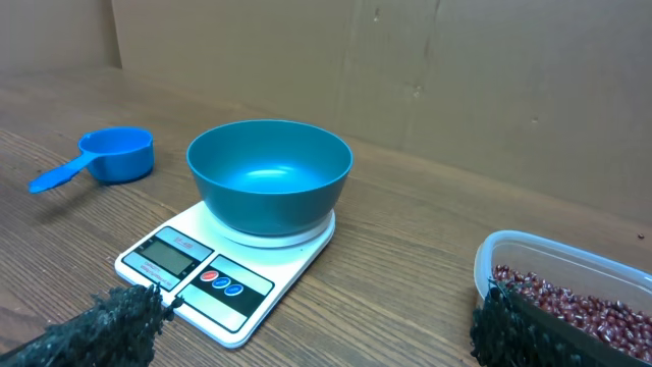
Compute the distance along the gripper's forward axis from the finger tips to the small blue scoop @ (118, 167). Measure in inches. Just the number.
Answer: 12.6
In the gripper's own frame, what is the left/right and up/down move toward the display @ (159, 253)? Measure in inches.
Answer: 6.2 to the left, then 4.8 down
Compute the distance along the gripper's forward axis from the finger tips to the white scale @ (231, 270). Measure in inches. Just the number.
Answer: 6.7
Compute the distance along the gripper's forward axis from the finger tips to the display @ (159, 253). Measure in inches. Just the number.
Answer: 7.3
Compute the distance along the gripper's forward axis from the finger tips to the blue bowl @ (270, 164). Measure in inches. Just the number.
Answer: 12.6
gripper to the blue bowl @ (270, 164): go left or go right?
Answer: left
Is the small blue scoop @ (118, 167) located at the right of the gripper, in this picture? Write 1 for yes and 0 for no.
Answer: 0
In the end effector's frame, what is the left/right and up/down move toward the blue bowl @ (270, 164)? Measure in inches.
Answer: 2.7 to the left, then 3.3 down
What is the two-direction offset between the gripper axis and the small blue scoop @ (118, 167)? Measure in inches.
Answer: 10.5 to the left, then 3.5 down
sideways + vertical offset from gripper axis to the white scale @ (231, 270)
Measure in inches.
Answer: 3.4 to the left, then 5.1 down
